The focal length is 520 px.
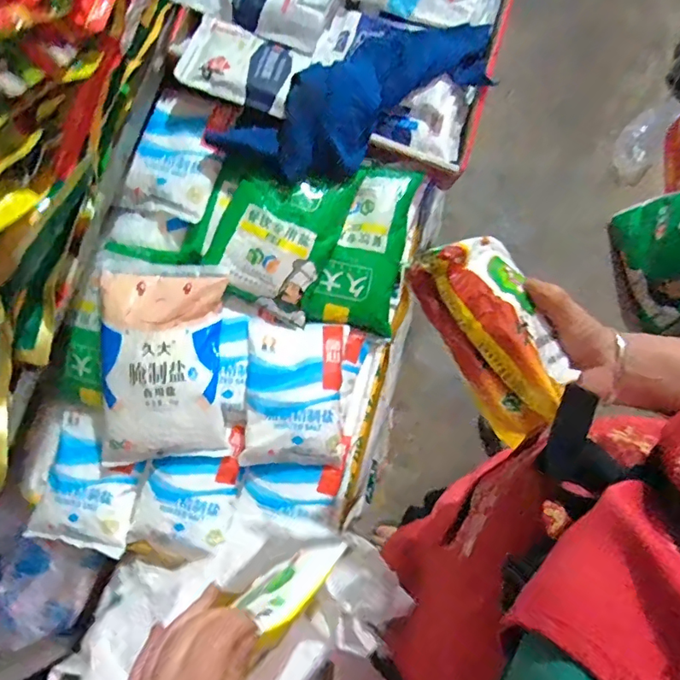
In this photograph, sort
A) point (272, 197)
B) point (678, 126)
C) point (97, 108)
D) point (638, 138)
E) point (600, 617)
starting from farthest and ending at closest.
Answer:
point (638, 138) > point (678, 126) > point (272, 197) > point (97, 108) > point (600, 617)

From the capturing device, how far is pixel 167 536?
0.59m

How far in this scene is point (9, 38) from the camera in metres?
0.37

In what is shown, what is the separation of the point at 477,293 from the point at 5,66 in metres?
0.36

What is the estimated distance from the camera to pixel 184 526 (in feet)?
1.94

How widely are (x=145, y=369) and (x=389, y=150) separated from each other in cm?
37.8

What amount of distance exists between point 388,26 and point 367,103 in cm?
10.5

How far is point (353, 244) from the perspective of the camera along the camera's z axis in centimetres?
60.9

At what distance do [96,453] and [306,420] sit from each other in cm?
25.7

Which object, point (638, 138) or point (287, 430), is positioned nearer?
point (287, 430)

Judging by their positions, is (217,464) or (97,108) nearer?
(97,108)

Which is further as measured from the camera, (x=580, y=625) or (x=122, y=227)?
(x=122, y=227)

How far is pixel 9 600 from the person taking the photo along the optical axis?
26.70 inches

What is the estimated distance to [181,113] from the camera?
61.2cm

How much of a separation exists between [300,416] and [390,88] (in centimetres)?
39.8

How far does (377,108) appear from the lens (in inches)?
23.93

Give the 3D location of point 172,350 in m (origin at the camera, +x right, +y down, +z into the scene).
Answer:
(-0.185, 0.012, 0.572)

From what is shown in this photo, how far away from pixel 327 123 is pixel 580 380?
378 mm

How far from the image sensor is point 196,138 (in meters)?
0.60

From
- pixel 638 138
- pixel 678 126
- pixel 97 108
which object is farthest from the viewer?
pixel 638 138

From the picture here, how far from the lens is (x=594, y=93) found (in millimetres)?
1299

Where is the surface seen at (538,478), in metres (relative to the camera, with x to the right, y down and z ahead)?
(0.132, 0.092, 0.342)

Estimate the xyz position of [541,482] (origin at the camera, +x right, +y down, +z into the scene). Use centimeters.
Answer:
(13.2, 9.3, 33.8)
